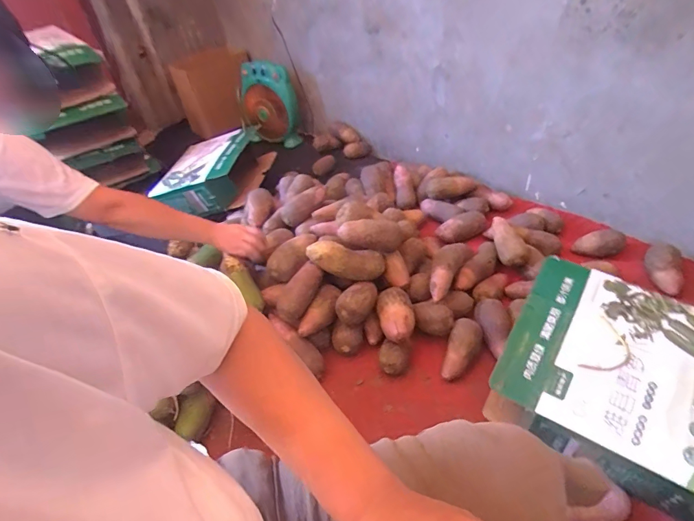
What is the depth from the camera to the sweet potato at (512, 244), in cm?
114.2
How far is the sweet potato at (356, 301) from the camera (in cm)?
97.2
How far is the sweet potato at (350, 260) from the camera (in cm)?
99.3
